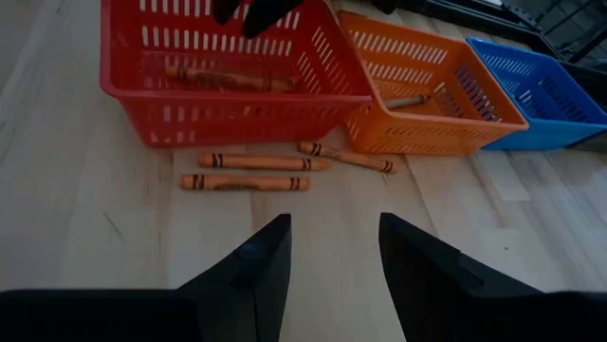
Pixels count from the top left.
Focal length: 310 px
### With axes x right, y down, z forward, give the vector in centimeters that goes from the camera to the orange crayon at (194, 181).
[-6.6, 0.6, 18.2]

